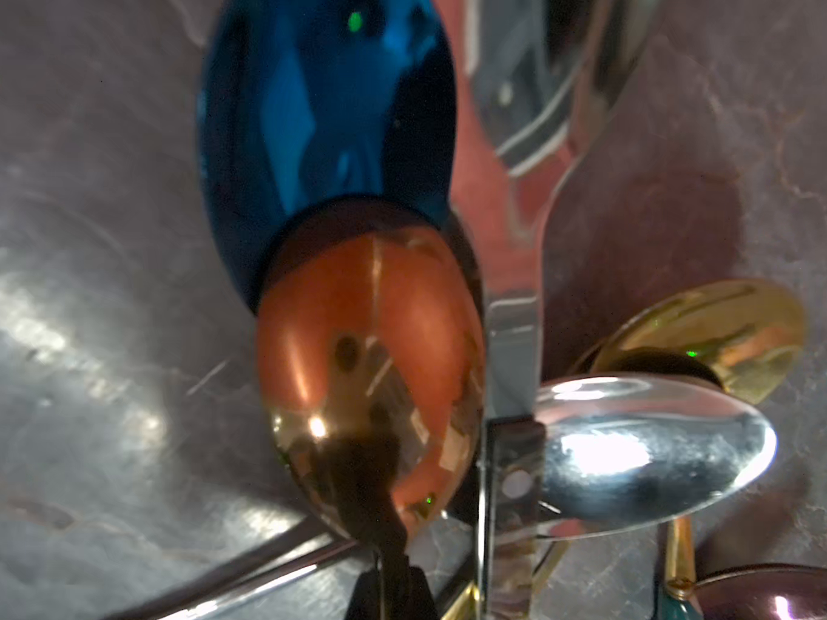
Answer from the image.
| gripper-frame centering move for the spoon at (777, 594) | right 0.12 m; down 0.03 m |
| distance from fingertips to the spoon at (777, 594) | 0.12 m |
